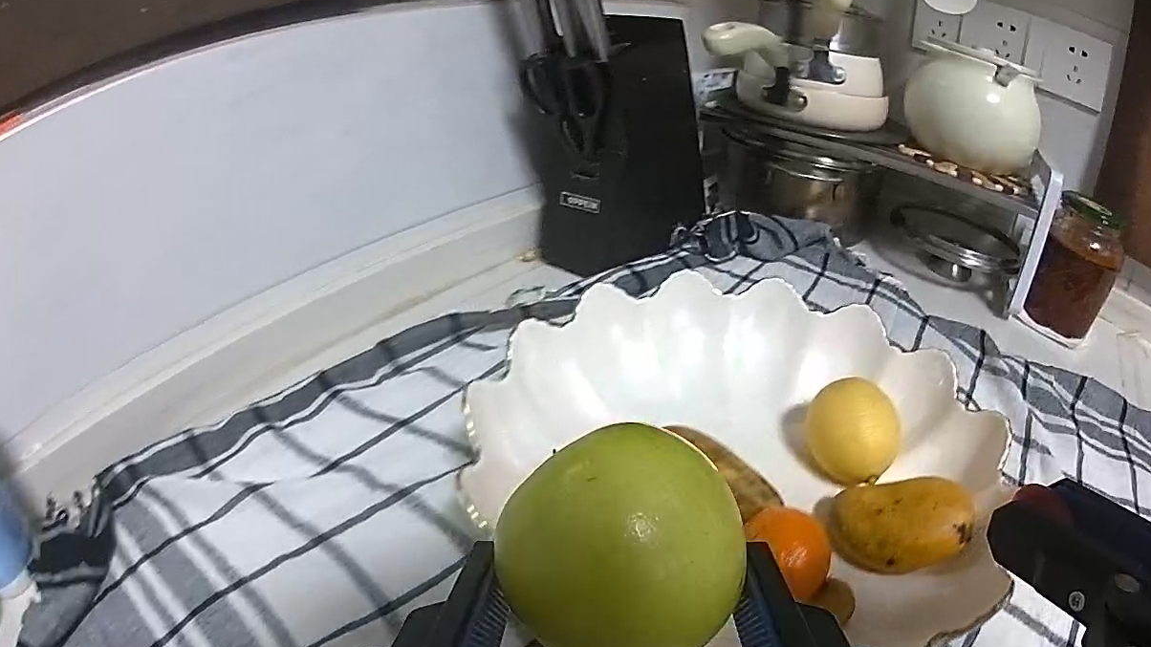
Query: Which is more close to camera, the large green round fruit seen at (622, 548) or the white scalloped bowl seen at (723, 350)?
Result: Going with the large green round fruit.
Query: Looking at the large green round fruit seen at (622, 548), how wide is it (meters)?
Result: The large green round fruit seen at (622, 548): about 0.045 m.
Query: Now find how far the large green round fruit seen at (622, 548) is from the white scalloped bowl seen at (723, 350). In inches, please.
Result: About 12.0 in, straight-line.
